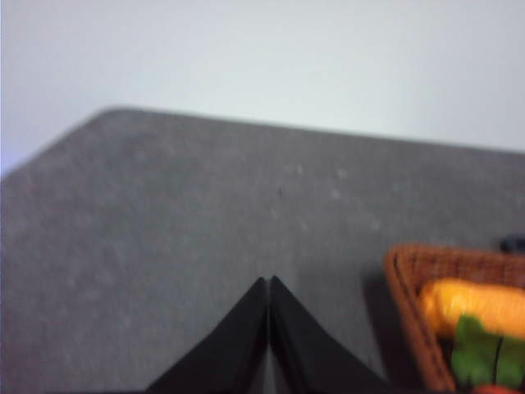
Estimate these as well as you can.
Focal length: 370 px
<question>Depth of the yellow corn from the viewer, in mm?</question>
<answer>Roughly 273mm.</answer>
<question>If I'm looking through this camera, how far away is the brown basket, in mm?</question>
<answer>The depth is 313mm.</answer>
